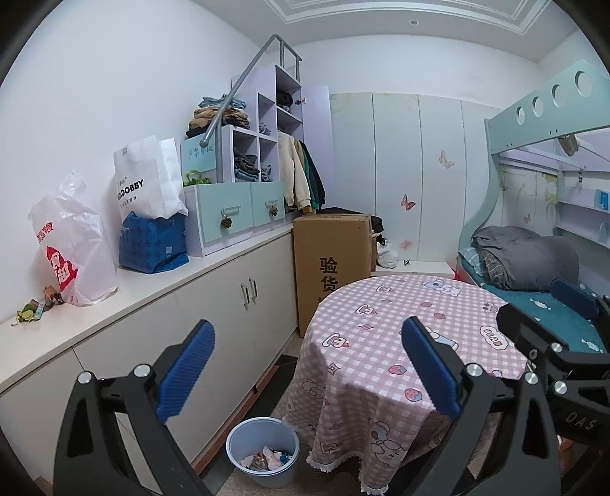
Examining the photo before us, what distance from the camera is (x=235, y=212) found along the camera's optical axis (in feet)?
3.51

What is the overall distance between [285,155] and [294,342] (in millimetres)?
1293

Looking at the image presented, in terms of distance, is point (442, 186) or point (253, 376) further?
point (442, 186)

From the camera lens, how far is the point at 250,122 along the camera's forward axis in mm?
1197

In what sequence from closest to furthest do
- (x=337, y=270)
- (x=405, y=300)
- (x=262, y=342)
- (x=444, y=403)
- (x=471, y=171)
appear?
(x=444, y=403)
(x=405, y=300)
(x=262, y=342)
(x=337, y=270)
(x=471, y=171)

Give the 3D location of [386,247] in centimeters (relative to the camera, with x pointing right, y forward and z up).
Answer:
(62.4, 178.6, 6.2)

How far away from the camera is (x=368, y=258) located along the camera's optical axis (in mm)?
1446

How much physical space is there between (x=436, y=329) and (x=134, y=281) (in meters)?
0.93

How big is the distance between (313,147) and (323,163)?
174 millimetres

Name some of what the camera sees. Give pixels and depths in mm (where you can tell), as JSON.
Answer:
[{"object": "counter", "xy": [152, 289], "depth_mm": 584}, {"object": "bin", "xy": [236, 442], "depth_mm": 619}, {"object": "white plastic bag", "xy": [72, 248]}, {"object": "table", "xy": [397, 323], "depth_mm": 507}, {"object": "cabinet", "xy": [214, 305], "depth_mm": 819}]

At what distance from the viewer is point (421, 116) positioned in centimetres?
156.3

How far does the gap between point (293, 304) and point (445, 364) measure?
1.52 m

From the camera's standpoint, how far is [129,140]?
77.2cm

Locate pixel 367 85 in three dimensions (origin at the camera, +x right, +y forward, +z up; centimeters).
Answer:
(53.7, 163.0, 150.6)

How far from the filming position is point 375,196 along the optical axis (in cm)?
189.6

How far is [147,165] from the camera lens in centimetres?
66.5

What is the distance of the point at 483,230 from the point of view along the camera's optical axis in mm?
1540

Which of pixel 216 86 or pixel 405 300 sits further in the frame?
pixel 216 86
